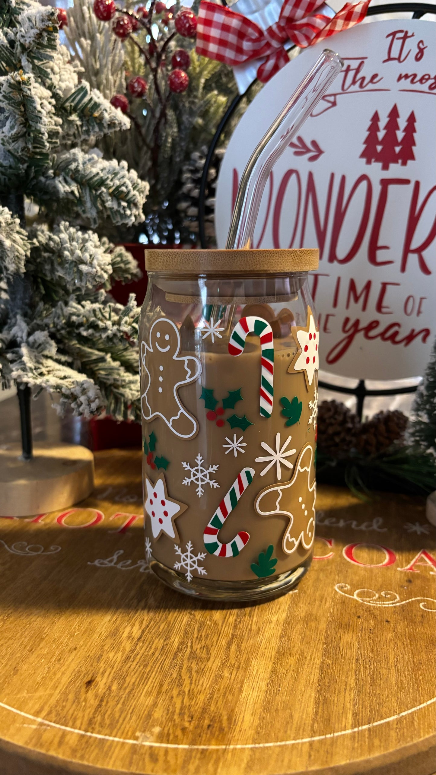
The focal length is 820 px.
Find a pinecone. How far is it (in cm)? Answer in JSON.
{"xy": [194, 194], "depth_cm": 50.6}
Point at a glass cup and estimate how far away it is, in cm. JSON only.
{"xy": [229, 420], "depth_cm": 33.1}
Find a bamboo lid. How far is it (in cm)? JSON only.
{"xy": [232, 262], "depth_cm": 31.7}
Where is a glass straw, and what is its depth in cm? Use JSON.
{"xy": [277, 146], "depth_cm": 35.7}
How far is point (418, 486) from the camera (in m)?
0.457
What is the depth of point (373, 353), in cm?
47.4
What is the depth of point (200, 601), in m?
0.359
